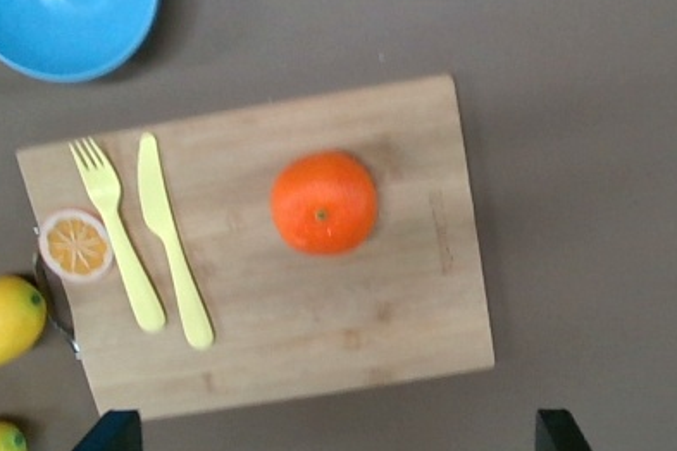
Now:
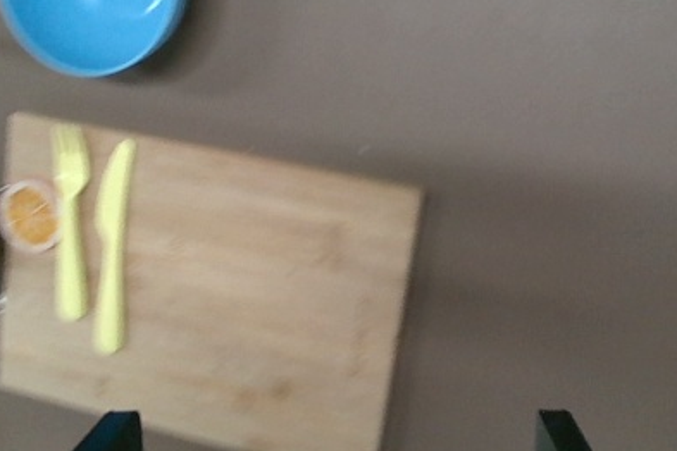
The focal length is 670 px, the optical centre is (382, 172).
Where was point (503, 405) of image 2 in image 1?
[590, 245]
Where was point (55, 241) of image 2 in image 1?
[112, 260]
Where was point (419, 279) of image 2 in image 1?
[476, 159]
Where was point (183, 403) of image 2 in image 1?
[294, 366]
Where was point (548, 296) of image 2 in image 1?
[598, 129]
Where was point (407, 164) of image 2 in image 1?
[428, 54]
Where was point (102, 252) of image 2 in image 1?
[163, 252]
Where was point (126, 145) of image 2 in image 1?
[147, 139]
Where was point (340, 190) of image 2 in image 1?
[375, 101]
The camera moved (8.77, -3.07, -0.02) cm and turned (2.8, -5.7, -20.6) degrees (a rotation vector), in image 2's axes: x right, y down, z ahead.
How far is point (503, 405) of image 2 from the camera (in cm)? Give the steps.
In image 1: (590, 245)
Lens distortion: small
With the camera's turn undone = (590, 245) rotated by (-2.8, 5.7, 20.6) degrees = (619, 365)
Shift in x = 619 - 503 = 116 px
Pixels from centre = 619 - 382 = 237 px
Depth = (focal length · move right - pixels from centre · move ahead) / shift = (670 · 8.77 - 237 · (-0.02)) / 116 = (5875.9 - (-4.74)) / 116 = 5880.64 / 116 = 50.7 cm
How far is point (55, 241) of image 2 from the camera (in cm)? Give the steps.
In image 1: (112, 260)
Lens distortion: small
With the camera's turn undone = (112, 260) rotated by (-2.8, 5.7, 20.6) degrees = (166, 203)
Shift in x = 166 - 55 = 111 px
Pixels from centre = 166 - 382 = -216 px
Depth = (focal length · move right - pixels from centre · move ahead) / shift = (670 · 8.77 - (-216) · (-0.02)) / 111 = (5875.9 - 4.32) / 111 = 5871.58 / 111 = 52.9 cm
